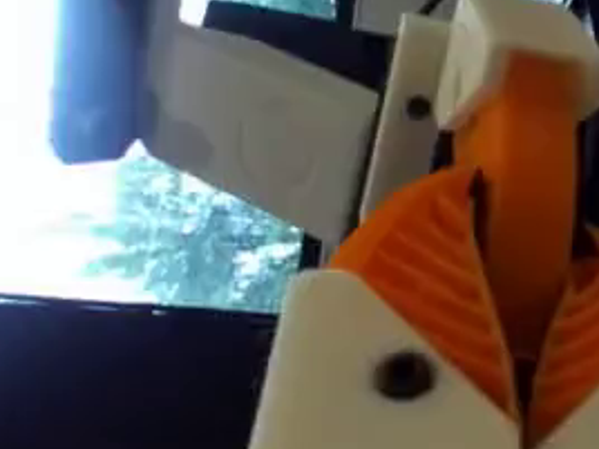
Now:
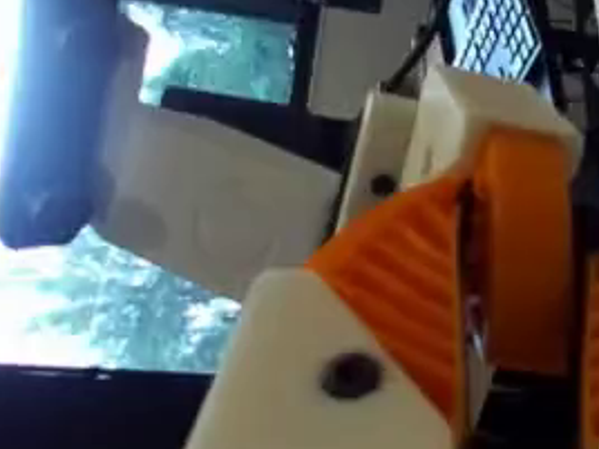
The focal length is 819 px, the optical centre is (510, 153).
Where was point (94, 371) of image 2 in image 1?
[150, 307]
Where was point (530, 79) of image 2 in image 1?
[571, 8]
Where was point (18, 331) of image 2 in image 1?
[77, 273]
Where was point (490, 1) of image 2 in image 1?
out of view
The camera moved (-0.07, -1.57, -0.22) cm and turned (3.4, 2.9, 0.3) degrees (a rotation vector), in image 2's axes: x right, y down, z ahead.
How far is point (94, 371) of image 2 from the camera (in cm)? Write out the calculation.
In image 1: (150, 307)
Lens distortion: small
Corrected for the turn = (150, 307) rotated by (-3.4, -2.9, -0.3) degrees = (95, 364)
Shift in y = 364 - 371 = -7 px, too small to triangulate
Depth by eye ≈ 176.5 cm
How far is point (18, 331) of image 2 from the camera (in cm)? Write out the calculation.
In image 1: (77, 273)
Lens distortion: small
Corrected for the turn = (77, 273) rotated by (-3.4, -2.9, -0.3) degrees = (18, 330)
Shift in y = 330 - 331 = -1 px, too small to triangulate
Depth by eye ≈ 237.7 cm
